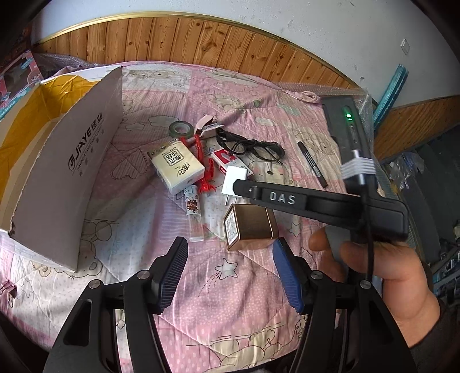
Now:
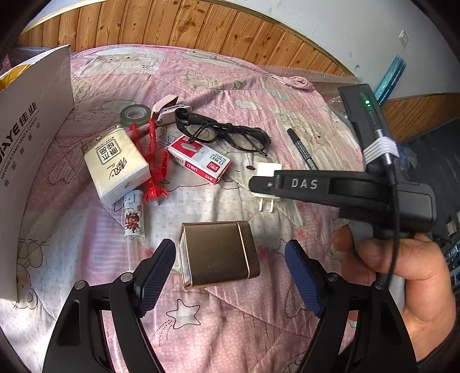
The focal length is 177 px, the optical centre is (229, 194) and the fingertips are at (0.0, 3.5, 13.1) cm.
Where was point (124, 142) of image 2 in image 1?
[184, 151]
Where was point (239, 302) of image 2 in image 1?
[263, 263]
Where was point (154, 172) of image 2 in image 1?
[205, 173]
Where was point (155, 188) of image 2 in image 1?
[207, 184]
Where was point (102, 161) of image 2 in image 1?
[170, 164]
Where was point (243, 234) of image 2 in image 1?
[268, 213]
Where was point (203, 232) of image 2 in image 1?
[245, 209]
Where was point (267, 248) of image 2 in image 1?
[283, 228]
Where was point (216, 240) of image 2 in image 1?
[253, 216]
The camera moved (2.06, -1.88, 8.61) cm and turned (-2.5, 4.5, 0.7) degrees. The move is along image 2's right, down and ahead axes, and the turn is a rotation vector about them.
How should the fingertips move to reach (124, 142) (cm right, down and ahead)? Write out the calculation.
Match in image 1: (184, 151)
Lens distortion: too large to triangulate
Estimated depth ≈ 14.5 cm
Right of the camera ≈ -10.3 cm
Down from the camera ≈ -5.1 cm
From the fingertips = (right, down, depth) - fingertips = (-10.3, -5.1, 14.5) - (0.0, 3.5, 13.1) = (-10.3, -8.6, 1.4) cm
If I closed now, would that point be between the fingertips? no
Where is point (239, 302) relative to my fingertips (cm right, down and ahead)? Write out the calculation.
Match in image 1: (263, 263)
Lens distortion: too large to triangulate
Estimated depth ≈ 14.2 cm
Right of the camera ≈ 0.9 cm
Down from the camera ≈ 10.1 cm
From the fingertips = (right, down, depth) - fingertips = (0.9, 10.1, 14.2) - (0.0, 3.5, 13.1) = (0.9, 6.6, 1.1) cm
If I closed now, would that point be between the fingertips? no
